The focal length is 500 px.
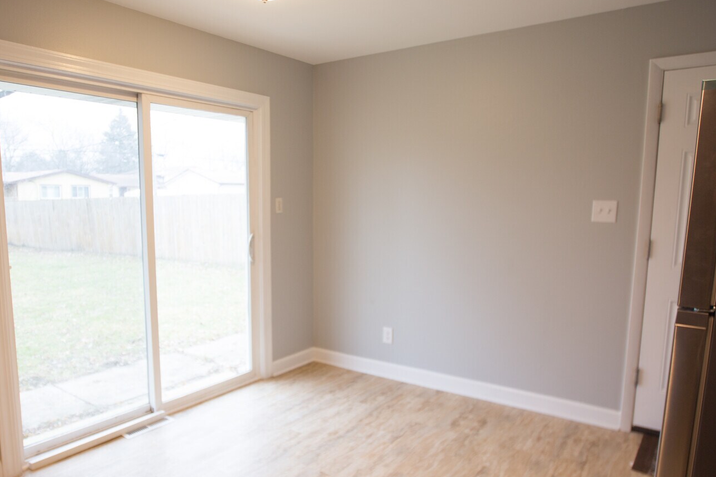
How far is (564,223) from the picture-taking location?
3325 millimetres

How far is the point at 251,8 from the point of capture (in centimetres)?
278

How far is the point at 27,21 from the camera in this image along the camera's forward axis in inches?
88.6

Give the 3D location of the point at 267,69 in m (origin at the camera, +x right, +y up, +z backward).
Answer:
(-0.69, 1.24, -3.67)

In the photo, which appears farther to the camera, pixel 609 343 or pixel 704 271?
pixel 609 343

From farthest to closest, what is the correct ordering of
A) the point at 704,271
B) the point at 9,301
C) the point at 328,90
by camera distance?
the point at 328,90, the point at 9,301, the point at 704,271

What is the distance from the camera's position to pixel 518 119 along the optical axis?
3.41 metres

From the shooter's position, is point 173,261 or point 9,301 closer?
point 9,301

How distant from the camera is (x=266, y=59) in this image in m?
3.66

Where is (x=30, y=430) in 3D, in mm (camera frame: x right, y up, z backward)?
(-1775, -1038, -2447)

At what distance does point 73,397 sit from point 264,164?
6.62 ft

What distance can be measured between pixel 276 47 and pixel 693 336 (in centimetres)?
310

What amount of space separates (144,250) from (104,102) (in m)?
0.88

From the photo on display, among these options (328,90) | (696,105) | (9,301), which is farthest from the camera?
(328,90)

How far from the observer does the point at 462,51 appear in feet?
11.6

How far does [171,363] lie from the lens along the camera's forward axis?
125 inches

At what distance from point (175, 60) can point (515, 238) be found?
2456 mm

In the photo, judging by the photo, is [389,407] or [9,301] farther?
[389,407]

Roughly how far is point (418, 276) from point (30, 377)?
2613 mm

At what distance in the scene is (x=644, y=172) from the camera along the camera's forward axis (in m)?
3.09

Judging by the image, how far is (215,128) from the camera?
3.39 m

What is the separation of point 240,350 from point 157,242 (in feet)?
3.82

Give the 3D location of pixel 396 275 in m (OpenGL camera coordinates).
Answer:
(0.27, -0.29, -3.89)
